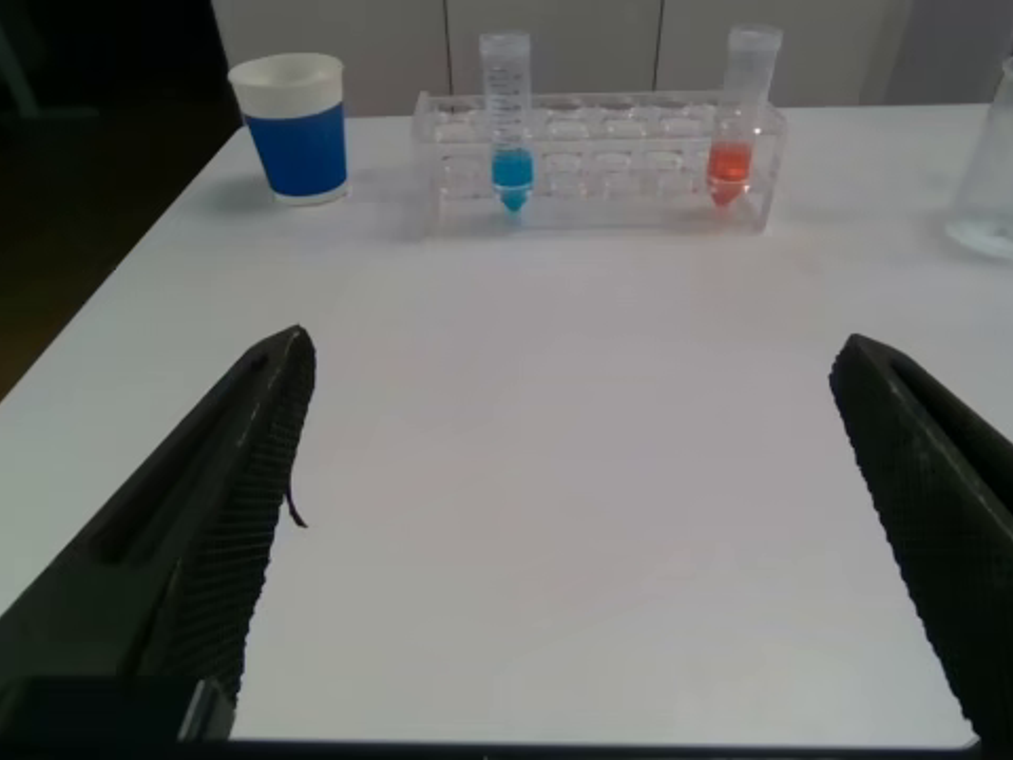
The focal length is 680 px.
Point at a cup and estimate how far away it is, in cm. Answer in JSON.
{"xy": [307, 108], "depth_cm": 46.2}
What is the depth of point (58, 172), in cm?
248.2
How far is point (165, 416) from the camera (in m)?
0.339
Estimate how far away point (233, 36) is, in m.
1.106
